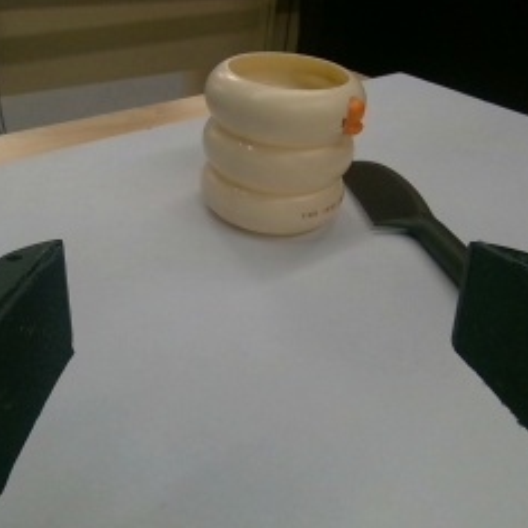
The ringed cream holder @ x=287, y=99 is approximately 96 mm in width.
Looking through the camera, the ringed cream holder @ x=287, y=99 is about 278 mm away.
